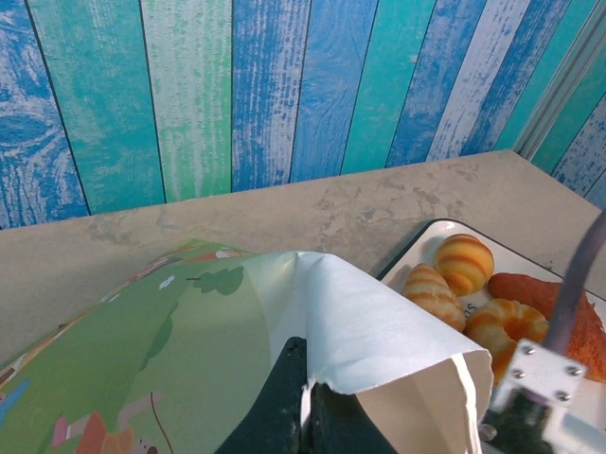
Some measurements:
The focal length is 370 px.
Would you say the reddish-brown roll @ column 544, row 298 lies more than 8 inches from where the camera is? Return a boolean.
true

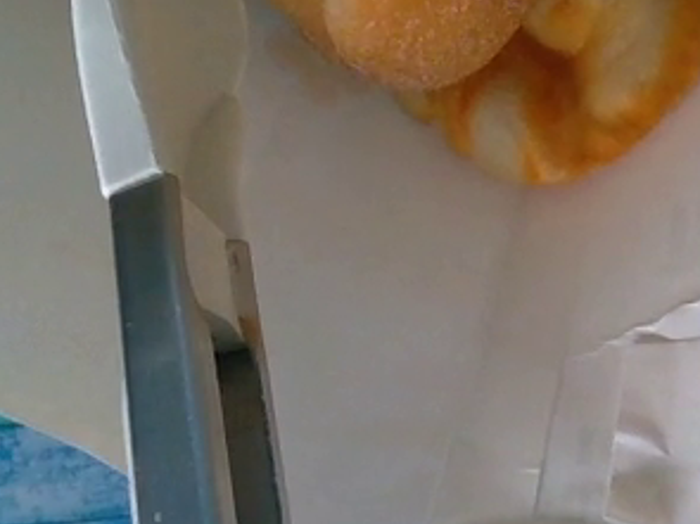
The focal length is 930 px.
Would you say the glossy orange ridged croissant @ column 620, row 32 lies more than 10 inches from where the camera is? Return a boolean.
false

